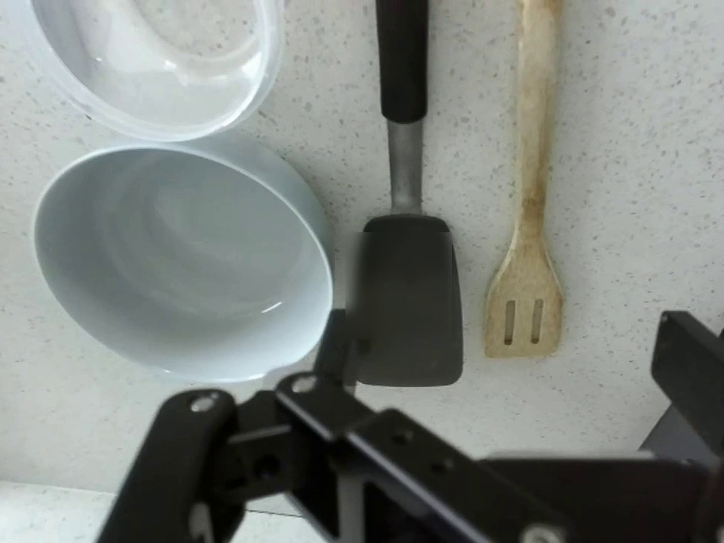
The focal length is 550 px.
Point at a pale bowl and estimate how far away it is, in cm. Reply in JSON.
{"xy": [184, 265], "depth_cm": 40.2}
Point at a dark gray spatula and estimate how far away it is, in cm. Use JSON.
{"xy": [409, 302], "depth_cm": 38.1}
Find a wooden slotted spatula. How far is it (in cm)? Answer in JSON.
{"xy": [527, 289], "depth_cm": 40.3}
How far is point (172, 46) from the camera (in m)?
0.32
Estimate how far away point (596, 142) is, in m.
0.35
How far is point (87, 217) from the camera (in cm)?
34.9
